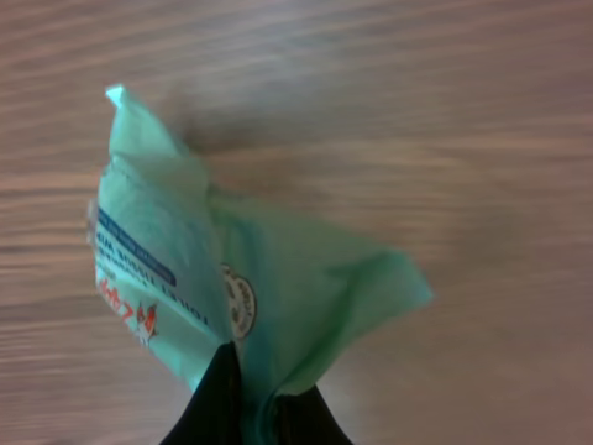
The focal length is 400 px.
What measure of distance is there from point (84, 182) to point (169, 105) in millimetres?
61

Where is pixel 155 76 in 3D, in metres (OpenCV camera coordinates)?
(-0.070, -0.072, 0.192)

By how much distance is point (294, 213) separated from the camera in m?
0.205

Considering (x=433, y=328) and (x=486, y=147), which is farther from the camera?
(x=433, y=328)

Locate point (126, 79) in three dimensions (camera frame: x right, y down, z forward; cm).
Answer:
(-8.4, -7.1, 19.2)

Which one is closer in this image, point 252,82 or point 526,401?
point 252,82

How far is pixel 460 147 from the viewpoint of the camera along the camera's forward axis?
0.680ft

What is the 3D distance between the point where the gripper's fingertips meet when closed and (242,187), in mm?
125

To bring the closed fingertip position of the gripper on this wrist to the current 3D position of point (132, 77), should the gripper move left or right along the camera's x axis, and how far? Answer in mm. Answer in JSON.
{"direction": "left", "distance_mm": 73}

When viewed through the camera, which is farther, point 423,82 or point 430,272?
point 430,272

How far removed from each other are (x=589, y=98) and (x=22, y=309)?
0.319 metres

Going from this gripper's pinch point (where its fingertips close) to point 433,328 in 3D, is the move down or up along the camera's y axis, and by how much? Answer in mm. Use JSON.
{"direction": "down", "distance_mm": 24}

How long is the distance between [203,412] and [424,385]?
8.16 inches

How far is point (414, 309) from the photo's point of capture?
0.740 ft

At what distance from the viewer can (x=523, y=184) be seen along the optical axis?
0.699 feet

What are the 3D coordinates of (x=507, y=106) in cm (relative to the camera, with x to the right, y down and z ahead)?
(10.3, -5.7, 20.4)

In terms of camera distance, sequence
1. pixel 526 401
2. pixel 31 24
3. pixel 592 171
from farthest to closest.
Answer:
pixel 526 401
pixel 592 171
pixel 31 24

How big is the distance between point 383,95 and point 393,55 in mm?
19

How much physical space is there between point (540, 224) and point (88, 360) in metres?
0.262

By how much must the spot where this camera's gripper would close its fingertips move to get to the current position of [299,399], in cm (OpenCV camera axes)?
(0.8, -0.5, -2.8)

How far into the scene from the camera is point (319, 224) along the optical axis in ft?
0.681

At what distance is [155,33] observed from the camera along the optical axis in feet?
0.618

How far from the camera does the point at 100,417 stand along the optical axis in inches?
9.25

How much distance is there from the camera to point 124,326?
22.2 cm

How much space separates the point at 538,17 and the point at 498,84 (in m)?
0.033

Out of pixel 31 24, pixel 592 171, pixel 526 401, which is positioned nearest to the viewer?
pixel 31 24

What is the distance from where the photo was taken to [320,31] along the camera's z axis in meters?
0.192
